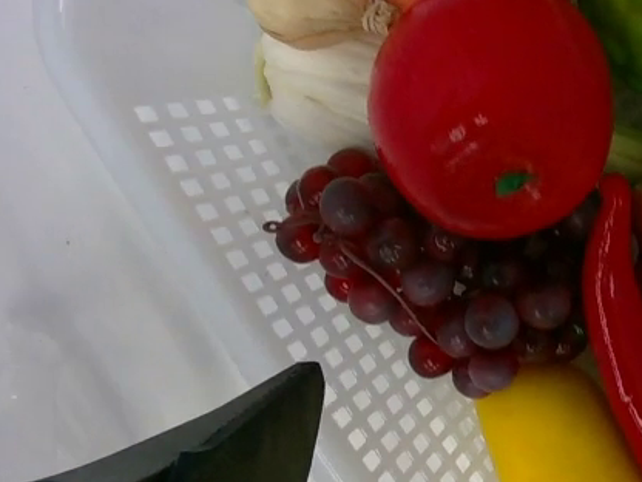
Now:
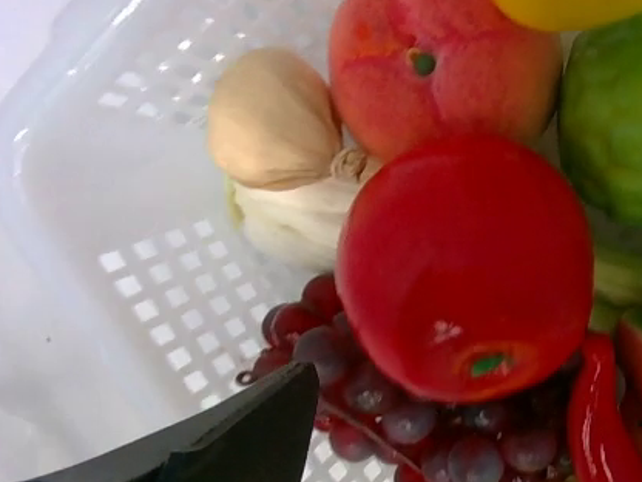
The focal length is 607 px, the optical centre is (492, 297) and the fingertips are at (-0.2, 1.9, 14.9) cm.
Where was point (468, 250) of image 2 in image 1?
[496, 68]
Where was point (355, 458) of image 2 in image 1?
[374, 319]
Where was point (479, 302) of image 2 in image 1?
[504, 120]
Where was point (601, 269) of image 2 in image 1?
[617, 134]
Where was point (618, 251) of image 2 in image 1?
[631, 126]
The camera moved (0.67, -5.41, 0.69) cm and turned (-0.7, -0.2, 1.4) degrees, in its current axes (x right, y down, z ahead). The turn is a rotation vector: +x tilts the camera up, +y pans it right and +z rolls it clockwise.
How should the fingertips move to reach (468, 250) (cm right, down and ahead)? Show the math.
In image 1: (496, 68)
Lens distortion: small
Without the rotation = (496, 68) rotated by (0.7, 0.2, -1.4) degrees = (492, 59)
Parallax in y = 59 - 250 = -191 px
Pixels from centre = 59 - 297 = -238 px
Depth = (focal length × move down - pixels from centre × move ahead) / parallax = (607 × (-5.41) - (-238) × 0.69) / (-191) = (-3283.87 - (-164.22)) / (-191) = -3119.65 / (-191) = 16.3 cm
Right of the camera = (x - centre x) × depth / focal length = (468 - 492) × 16.3 / 607 = -0.6 cm
Down from the camera = (y - centre y) × depth / focal length = (250 - 297) × 16.3 / 607 = -1.3 cm
From the fingertips = (right, down, depth) - fingertips = (-0.6, -1.3, 16.3) - (-0.2, 1.9, 14.9) = (-0.4, -3.2, 1.4) cm
Is that point where the fingertips would close? no
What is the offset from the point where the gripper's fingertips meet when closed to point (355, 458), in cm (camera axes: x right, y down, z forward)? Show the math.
In image 1: (374, 319)
Lens distortion: small
Without the rotation = (374, 319) rotated by (0.7, 0.2, -1.4) degrees = (377, 314)
Parallax in y = 314 - 458 = -144 px
Pixels from centre = 314 - 297 = 17 px
Depth = (focal length × move down - pixels from centre × move ahead) / parallax = (607 × (-5.41) - 17 × 0.69) / (-144) = (-3283.87 - 11.73) / (-144) = -3295.6 / (-144) = 22.9 cm
Right of the camera = (x - centre x) × depth / focal length = (355 - 492) × 22.9 / 607 = -5.2 cm
Down from the camera = (y - centre y) × depth / focal length = (458 - 297) × 22.9 / 607 = 6.1 cm
From the fingertips = (right, down, depth) - fingertips = (-5.2, 6.1, 22.9) - (-0.2, 1.9, 14.9) = (-5.0, 4.2, 8.0) cm
Is that point where the fingertips would close? no
